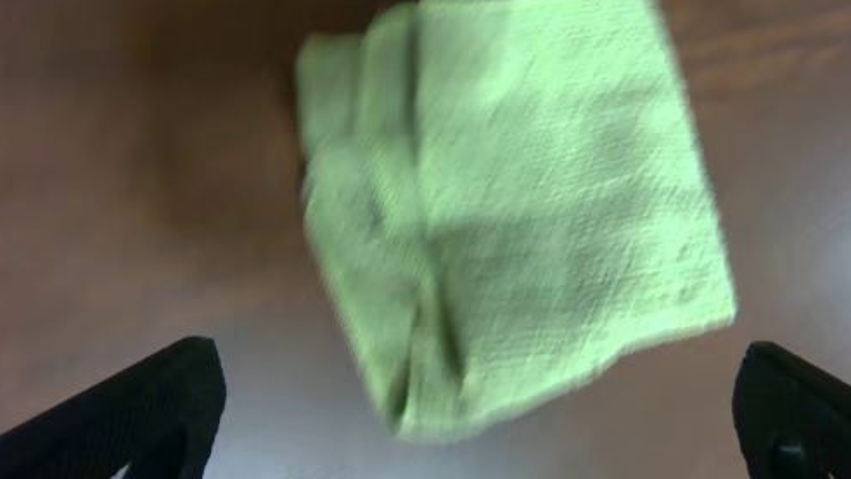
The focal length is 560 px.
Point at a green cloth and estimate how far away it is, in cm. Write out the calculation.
Position in the image: (512, 217)
Edges: (318, 260), (691, 121)
Apparent span = √((691 - 318)² + (260 - 121)²) = 398 px
Real span ≈ 16.9 cm
Distance = focal length · real span / apparent span = 560 · 16.9 / 398 = 23.8 cm
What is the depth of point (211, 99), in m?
0.210
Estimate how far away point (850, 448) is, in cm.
6.7
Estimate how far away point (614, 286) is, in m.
0.221
